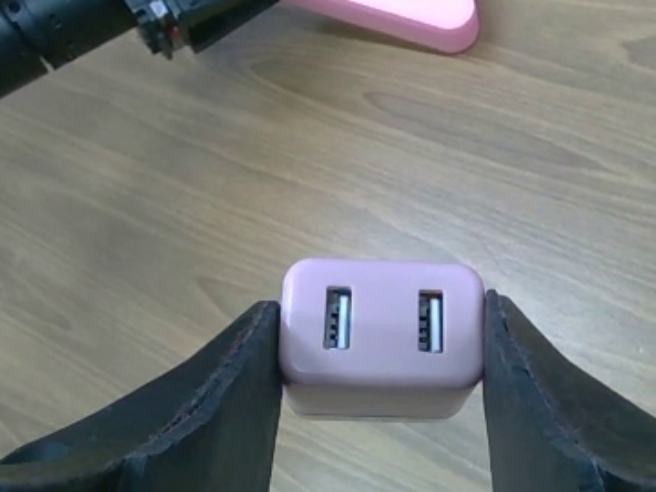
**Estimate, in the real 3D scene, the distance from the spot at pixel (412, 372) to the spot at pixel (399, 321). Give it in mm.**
About 10 millimetres, straight-line.

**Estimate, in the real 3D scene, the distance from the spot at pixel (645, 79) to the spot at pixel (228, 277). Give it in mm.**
About 270 millimetres, straight-line.

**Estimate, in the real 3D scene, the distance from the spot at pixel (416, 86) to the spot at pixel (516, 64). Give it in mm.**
About 62 millimetres, straight-line.

